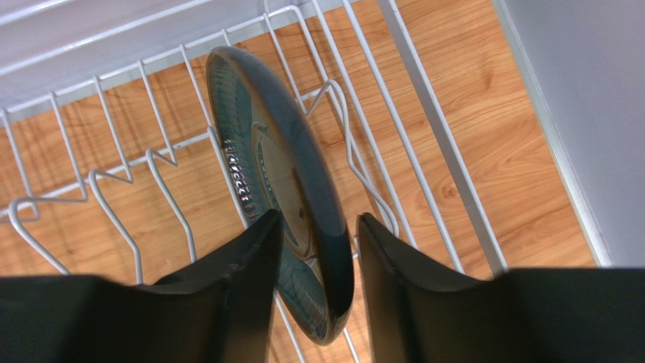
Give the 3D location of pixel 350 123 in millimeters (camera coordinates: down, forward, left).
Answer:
(-40, 228, -23)

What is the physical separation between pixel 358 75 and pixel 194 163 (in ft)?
0.42

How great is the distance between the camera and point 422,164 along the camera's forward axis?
231 millimetres

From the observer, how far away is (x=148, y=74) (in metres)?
0.22

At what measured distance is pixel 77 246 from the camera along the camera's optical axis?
21.5 cm

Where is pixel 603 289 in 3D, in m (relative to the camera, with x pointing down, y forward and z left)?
(0.011, 0.033, -0.029)

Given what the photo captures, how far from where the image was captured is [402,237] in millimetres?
228

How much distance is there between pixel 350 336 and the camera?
224mm

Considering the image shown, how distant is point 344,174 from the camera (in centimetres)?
22.7

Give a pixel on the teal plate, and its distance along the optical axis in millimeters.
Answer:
[292,159], 97 millimeters

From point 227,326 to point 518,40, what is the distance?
31.2cm

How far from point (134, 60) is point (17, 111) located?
0.276 ft

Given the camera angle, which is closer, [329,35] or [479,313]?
[479,313]

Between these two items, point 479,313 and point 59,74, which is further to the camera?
point 59,74

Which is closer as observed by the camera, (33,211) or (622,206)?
(33,211)

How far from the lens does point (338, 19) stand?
228 millimetres

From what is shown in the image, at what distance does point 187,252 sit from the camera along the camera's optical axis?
219 millimetres
